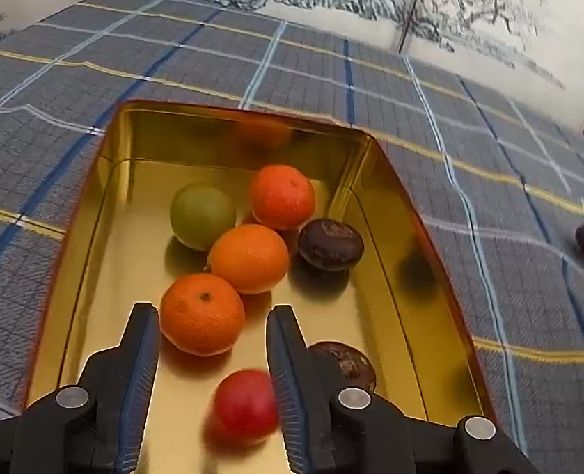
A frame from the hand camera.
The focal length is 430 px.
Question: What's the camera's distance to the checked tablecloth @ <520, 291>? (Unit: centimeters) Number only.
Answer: 29.7

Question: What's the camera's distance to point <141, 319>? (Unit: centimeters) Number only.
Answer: 10.6

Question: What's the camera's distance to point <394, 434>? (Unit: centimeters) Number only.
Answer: 7.4

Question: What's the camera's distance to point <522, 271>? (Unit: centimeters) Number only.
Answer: 31.3

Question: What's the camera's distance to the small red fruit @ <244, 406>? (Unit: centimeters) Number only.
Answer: 15.9

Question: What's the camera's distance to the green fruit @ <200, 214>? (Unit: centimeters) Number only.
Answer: 22.3

